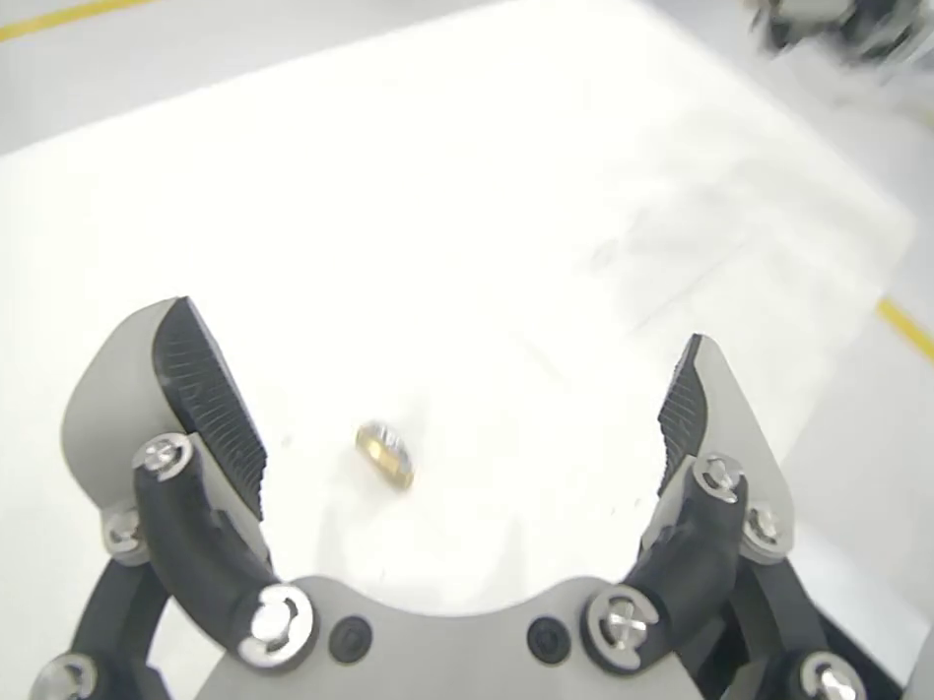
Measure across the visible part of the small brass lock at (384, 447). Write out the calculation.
Real size ~ 5.0 cm
Endpoints: (362, 424), (413, 478)
Size in pixels = sqrt((413 - 362)**2 + (478 - 424)**2) = 74 px
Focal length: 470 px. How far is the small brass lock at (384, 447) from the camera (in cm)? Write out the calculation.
Depth = focal length * real size / size in pixels = 470 * 5.0 / 74 = 31.8 cm
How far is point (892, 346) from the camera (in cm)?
140.6
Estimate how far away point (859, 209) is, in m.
0.578
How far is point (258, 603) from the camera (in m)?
0.062
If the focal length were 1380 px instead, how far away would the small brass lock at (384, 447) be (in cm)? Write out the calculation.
Depth = focal length * real size / size in pixels = 1380 * 5.0 / 74 = 93.2 cm
